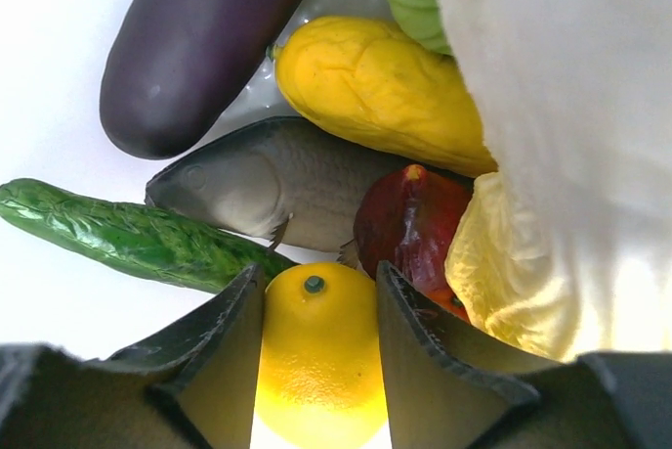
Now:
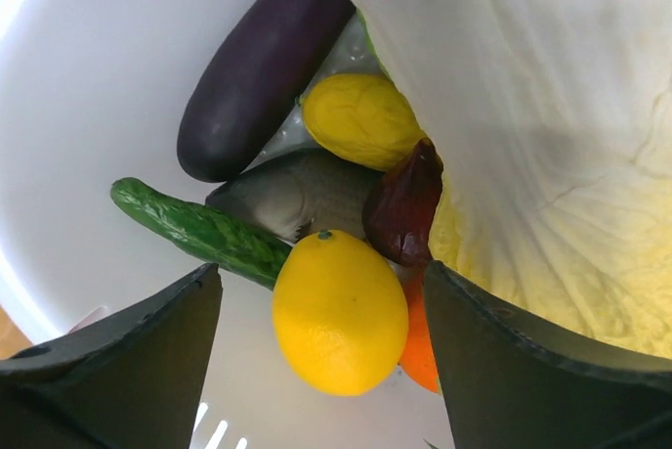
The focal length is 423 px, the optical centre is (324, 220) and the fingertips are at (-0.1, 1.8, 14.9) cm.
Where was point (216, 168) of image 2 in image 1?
[158, 143]
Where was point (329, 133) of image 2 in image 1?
[313, 102]
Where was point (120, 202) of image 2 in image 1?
[12, 217]
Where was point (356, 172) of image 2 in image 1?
[347, 153]
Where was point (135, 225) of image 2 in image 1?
[40, 243]
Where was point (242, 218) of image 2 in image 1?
[197, 216]
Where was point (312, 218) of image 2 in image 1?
[290, 213]
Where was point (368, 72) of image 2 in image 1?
[370, 16]
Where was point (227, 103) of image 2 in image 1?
[168, 54]
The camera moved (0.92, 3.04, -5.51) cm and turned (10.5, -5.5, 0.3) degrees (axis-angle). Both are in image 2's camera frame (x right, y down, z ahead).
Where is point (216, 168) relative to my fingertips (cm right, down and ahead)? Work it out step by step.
Same point in image 1: (158, 143)
Lens distortion: small
With the camera's turn undone = (158, 143) rotated by (-10.5, 5.5, -0.3) degrees = (205, 223)
Shift in y = 223 - 168 = 55 px
Pixels from centre = 223 - 220 = 3 px
Depth = (focal length × move down - pixels from centre × move ahead) / shift = (423 × 3.04 - 3 × (-5.51)) / 55 = (1285.92 - (-16.53)) / 55 = 1302.45 / 55 = 23.7 cm
Right of the camera = (x - centre x) × depth / focal length = (216 - 324) × 23.7 / 423 = -6.1 cm
Down from the camera = (y - centre y) × depth / focal length = (168 - 220) × 23.7 / 423 = -2.9 cm
From the fingertips = (right, down, depth) - fingertips = (-6.1, -2.9, 23.7) - (-0.1, 1.8, 14.9) = (-6.0, -4.7, 8.8) cm
Between the fingers? no
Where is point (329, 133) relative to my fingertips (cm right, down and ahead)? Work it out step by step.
Same point in image 1: (313, 102)
Lens distortion: small
With the camera's turn undone = (313, 102) rotated by (-10.5, 5.5, -0.3) degrees = (353, 182)
Shift in y = 182 - 133 = 49 px
Pixels from centre = 182 - 220 = -38 px
Depth = (focal length × move down - pixels from centre × move ahead) / shift = (423 × 3.04 - (-38) × (-5.51)) / 49 = (1285.92 - 209.38) / 49 = 1076.54 / 49 = 22.0 cm
Right of the camera = (x - centre x) × depth / focal length = (329 - 324) × 22.0 / 423 = 0.3 cm
Down from the camera = (y - centre y) × depth / focal length = (133 - 220) × 22.0 / 423 = -4.5 cm
From the fingertips = (right, down, depth) - fingertips = (0.3, -4.5, 22.0) - (-0.1, 1.8, 14.9) = (0.4, -6.3, 7.1) cm
Between the fingers? no
